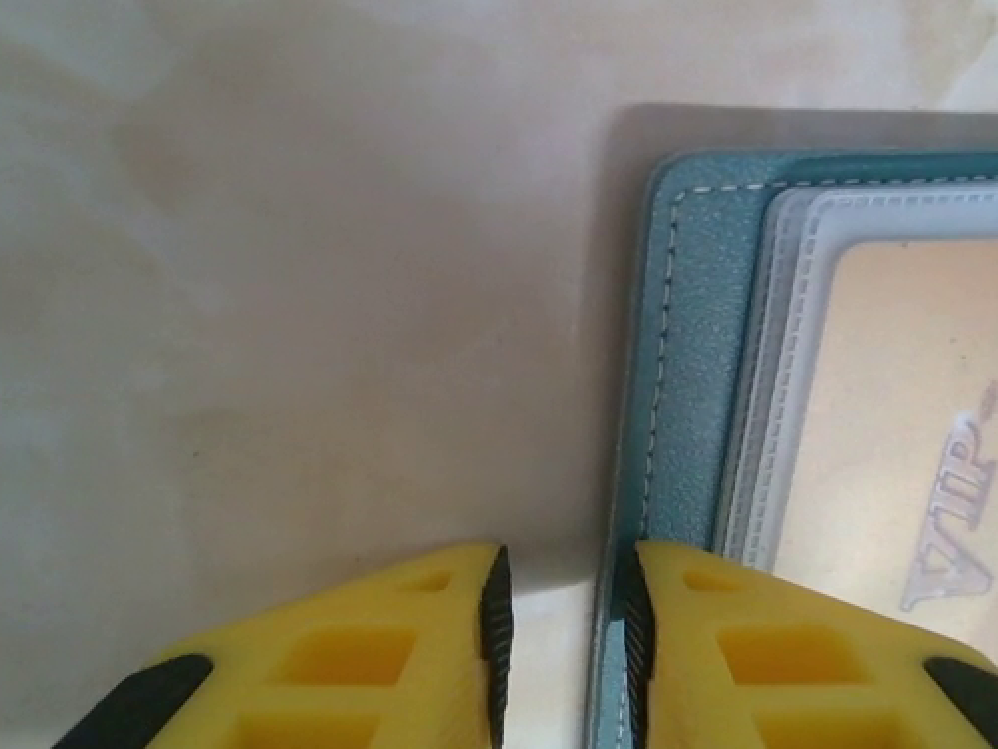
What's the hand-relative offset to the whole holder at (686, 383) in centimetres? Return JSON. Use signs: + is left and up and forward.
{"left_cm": -1.3, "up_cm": 2.6, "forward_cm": 0.3}

